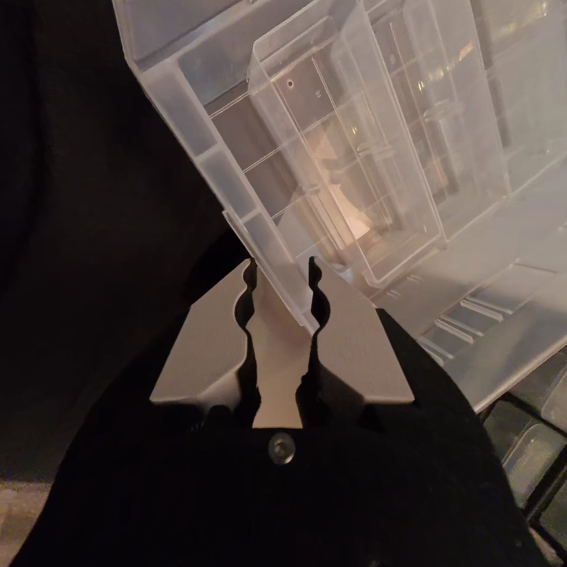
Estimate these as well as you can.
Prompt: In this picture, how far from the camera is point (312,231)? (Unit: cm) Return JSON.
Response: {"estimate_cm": 17.6}

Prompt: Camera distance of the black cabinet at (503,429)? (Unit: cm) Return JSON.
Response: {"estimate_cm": 17.4}

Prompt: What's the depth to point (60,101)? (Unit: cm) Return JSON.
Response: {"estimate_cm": 11.9}

